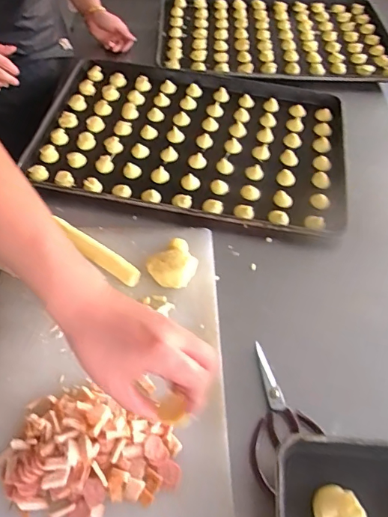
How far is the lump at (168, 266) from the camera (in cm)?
66.9
